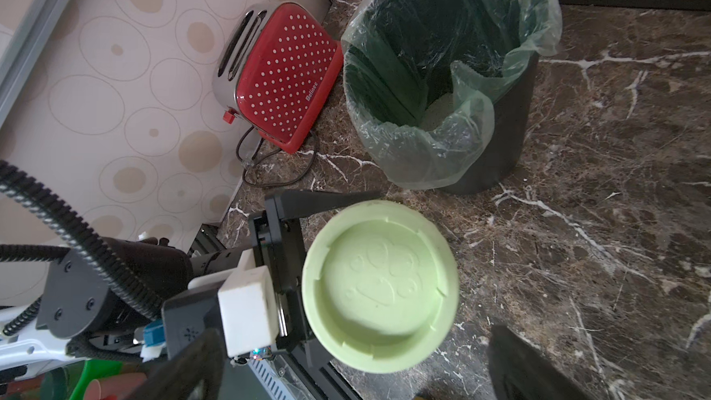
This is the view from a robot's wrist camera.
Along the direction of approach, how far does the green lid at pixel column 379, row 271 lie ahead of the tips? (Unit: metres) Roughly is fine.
approximately 0.04 metres
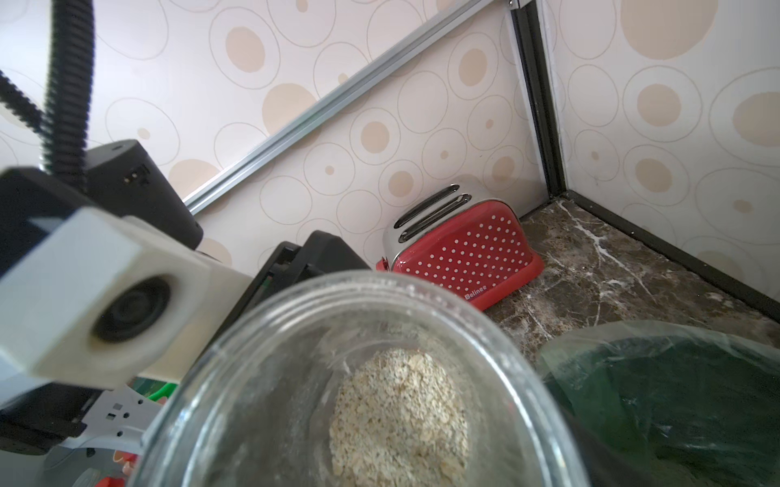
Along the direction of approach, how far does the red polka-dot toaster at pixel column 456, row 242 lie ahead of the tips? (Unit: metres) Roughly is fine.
approximately 0.35 metres
